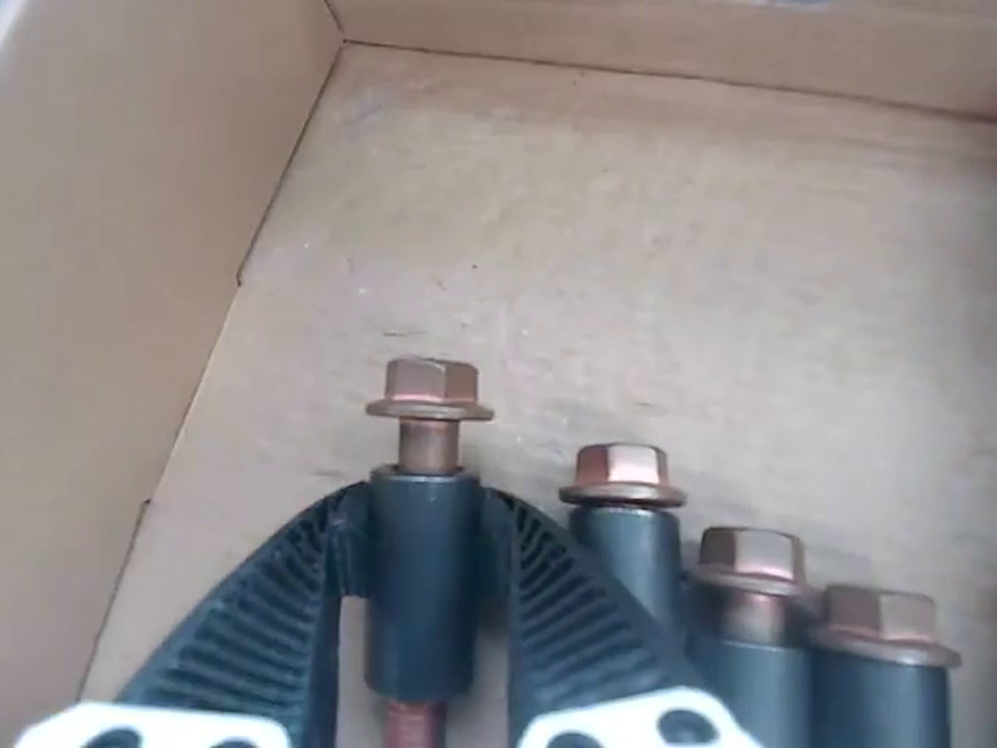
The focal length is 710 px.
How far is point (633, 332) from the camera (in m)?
0.16
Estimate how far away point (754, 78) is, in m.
0.17
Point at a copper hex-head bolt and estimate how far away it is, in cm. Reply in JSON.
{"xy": [870, 622], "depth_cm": 11.7}
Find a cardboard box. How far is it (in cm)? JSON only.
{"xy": [739, 276], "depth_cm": 16.1}
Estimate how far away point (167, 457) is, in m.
0.18
